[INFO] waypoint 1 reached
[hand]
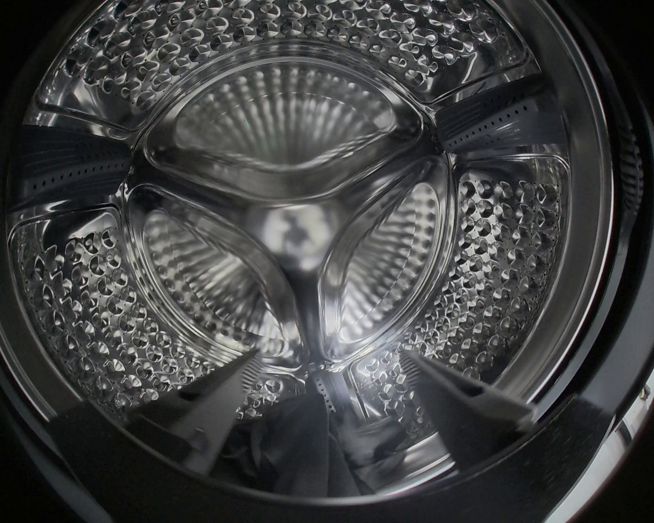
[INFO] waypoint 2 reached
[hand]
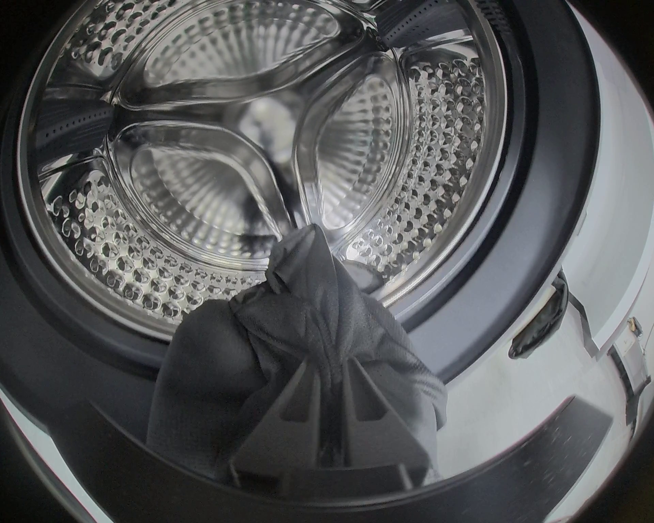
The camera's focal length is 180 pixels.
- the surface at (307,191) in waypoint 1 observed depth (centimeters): 18.7
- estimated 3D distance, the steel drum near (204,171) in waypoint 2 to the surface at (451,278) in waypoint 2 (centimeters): 33.0
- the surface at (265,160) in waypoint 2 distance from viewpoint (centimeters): 22.0
